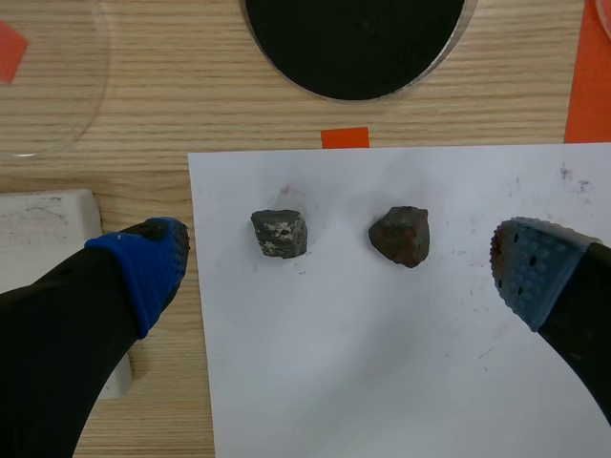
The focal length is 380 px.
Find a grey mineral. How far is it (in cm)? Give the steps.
Location: (279, 234)
Edges: (279, 210), (279, 257)
Apparent size = 257 - 210 = 47 px
Real size ≈ 1.9 cm
Depth = focal length · real size / apparent size = 380 · 1.9 / 47 = 15.4 cm
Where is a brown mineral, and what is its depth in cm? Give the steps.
Location: (400, 236)
Edges: (368, 237), (429, 237)
Apparent size = 429 - 368 = 61 px
Real size ≈ 2.5 cm
Depth = focal length · real size / apparent size = 380 · 2.5 / 61 = 15.6 cm
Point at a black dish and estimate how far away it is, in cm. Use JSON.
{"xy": [355, 43], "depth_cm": 14.7}
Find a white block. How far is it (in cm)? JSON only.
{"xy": [43, 224], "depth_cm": 15.8}
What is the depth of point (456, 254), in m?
0.171
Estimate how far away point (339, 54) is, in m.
0.148
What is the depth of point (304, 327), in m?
0.182
